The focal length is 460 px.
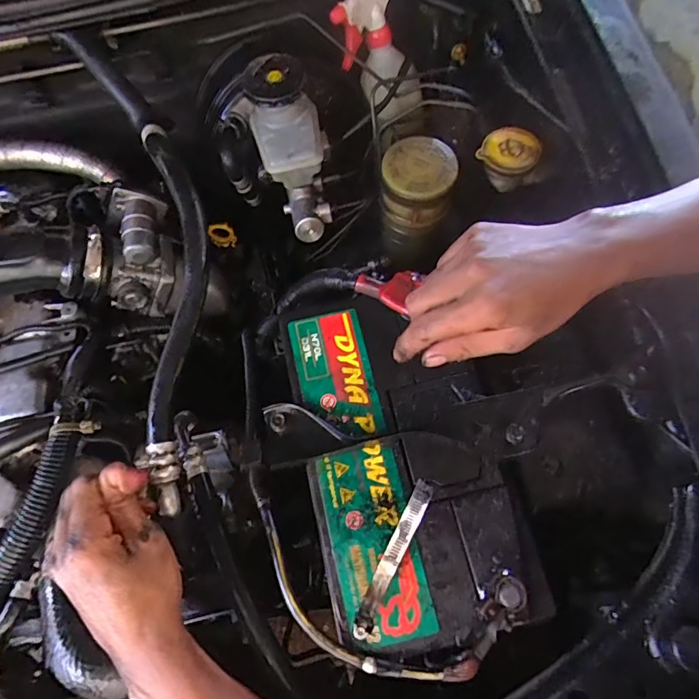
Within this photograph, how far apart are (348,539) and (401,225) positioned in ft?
1.059

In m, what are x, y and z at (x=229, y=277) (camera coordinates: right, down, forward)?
(-0.183, -0.110, 0.698)

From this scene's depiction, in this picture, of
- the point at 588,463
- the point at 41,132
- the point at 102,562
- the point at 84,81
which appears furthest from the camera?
the point at 41,132

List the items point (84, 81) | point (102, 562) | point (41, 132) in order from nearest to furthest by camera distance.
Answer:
point (102, 562) < point (84, 81) < point (41, 132)

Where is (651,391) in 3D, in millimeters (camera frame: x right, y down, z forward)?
(266, 37, 404)

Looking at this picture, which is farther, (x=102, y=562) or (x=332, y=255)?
(x=332, y=255)

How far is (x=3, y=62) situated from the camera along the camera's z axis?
526 mm

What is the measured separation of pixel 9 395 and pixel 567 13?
0.776 metres

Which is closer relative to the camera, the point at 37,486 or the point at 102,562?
the point at 102,562

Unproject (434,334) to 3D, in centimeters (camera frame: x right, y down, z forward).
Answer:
(6.0, -1.1, 32.4)

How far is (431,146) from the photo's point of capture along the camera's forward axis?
0.478 meters

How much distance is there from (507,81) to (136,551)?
0.585 metres

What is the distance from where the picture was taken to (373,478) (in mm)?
386

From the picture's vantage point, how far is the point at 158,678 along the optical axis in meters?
0.309

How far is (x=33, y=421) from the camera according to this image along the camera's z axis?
471 millimetres

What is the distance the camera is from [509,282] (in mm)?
309

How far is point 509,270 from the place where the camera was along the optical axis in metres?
0.312

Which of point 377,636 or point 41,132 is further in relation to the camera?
point 41,132

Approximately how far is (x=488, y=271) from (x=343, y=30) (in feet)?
1.305

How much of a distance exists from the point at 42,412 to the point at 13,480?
0.069 metres

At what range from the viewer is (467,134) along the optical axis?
0.558 m

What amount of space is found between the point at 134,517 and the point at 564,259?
0.364 metres

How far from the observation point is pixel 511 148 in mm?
495
